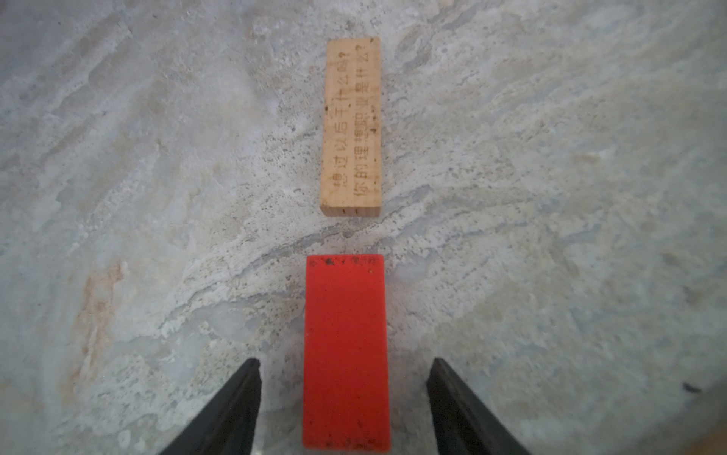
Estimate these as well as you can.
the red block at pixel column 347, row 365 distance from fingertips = 0.3 in
